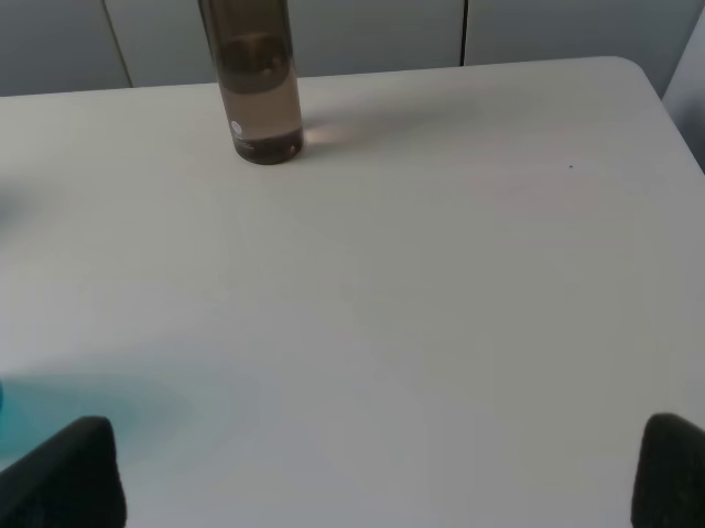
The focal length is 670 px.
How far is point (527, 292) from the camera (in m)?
0.390
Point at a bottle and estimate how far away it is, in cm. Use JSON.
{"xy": [259, 83], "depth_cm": 44.7}
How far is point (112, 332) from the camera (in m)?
0.385
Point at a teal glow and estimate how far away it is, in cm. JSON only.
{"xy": [66, 397], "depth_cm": 35.6}
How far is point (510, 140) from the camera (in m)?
0.495
